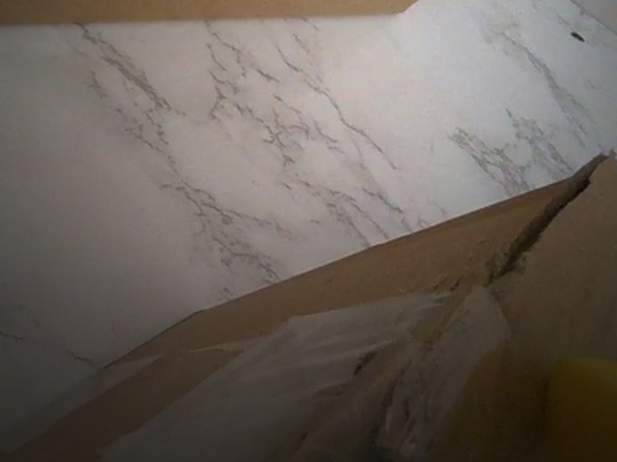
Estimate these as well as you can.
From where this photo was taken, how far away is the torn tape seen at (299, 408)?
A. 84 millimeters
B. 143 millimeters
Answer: A.
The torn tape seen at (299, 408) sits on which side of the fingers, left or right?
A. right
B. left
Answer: A.
